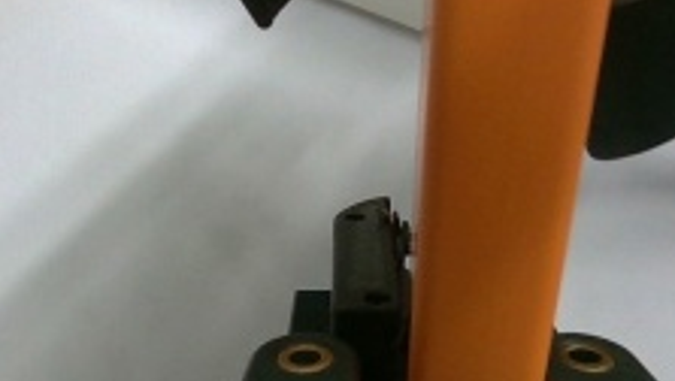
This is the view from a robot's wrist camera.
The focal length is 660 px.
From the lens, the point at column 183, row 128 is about 259 mm away.
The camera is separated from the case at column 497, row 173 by 59 mm.
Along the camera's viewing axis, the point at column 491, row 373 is 67 mm out.
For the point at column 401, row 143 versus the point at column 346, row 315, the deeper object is the point at column 401, row 143.
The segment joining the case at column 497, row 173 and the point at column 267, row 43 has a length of 261 mm.
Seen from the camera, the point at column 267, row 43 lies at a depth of 307 mm.
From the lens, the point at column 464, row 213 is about 60 mm away.
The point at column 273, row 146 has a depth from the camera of 260 mm.
